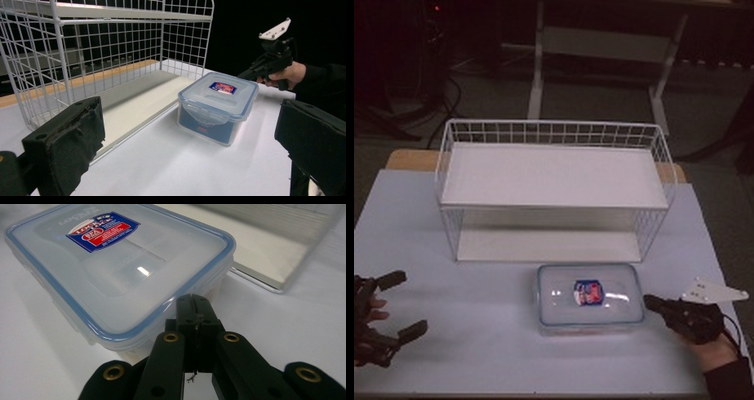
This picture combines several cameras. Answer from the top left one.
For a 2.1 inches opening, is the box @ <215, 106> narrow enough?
No.
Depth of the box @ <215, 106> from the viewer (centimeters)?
30.0 centimeters.
